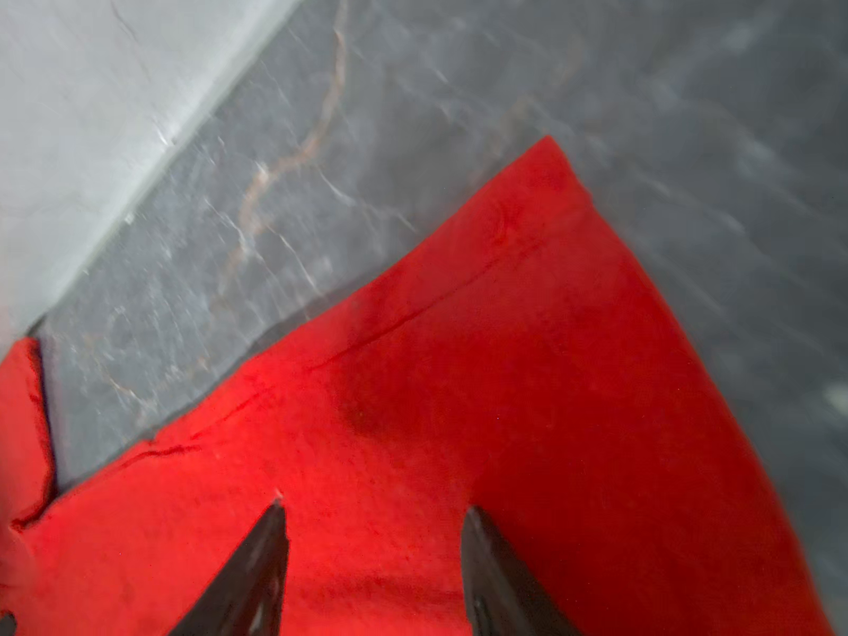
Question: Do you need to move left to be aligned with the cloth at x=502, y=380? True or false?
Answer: false

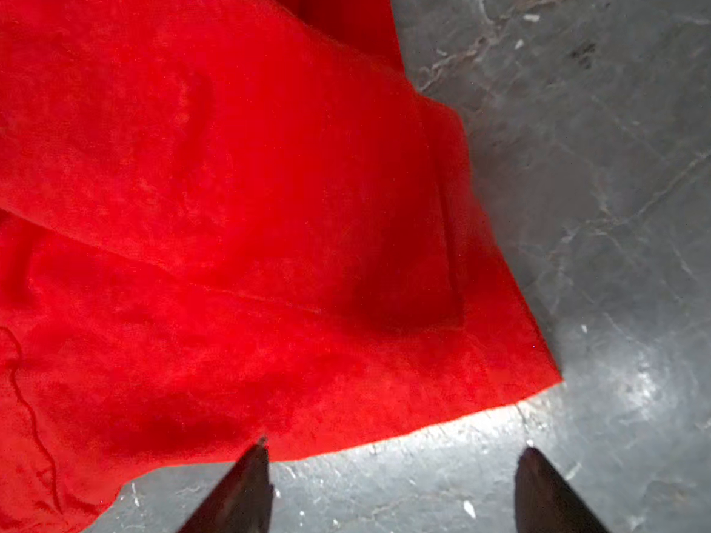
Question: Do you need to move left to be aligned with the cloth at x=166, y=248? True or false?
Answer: true

